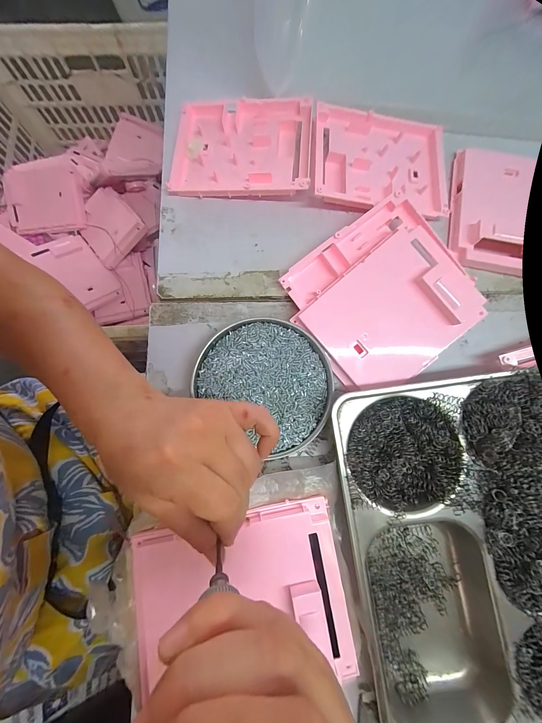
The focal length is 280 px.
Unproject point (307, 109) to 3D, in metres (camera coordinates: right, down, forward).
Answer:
(0.041, -0.288, 0.320)

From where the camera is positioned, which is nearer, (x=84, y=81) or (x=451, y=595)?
(x=451, y=595)

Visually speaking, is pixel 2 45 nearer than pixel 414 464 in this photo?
No

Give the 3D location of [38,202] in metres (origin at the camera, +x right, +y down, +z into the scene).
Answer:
(-0.521, -0.357, 0.629)

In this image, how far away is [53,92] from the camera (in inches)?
32.70

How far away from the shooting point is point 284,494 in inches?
9.71

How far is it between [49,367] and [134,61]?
0.99 metres

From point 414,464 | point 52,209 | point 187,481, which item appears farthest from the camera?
point 52,209

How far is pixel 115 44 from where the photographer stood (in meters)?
0.71

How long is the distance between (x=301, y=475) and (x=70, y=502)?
9.94 inches

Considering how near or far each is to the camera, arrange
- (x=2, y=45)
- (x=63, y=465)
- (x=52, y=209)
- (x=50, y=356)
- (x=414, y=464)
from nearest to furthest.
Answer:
(x=50, y=356) < (x=414, y=464) < (x=63, y=465) < (x=52, y=209) < (x=2, y=45)

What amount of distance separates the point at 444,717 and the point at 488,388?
0.889 feet

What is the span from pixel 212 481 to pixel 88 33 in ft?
3.61

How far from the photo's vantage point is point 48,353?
0.21 metres

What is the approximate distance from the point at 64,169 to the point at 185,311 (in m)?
0.59

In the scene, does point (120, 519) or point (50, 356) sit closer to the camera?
point (50, 356)

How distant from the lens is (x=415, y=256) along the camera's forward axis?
10.83 inches

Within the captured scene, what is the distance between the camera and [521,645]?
0.730 ft

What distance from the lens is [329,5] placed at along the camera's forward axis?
53.9 cm

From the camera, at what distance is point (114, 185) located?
0.65m

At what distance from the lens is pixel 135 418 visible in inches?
7.31

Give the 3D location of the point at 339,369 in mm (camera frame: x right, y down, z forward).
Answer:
(70, 8, 288)

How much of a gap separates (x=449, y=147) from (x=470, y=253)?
0.502 feet
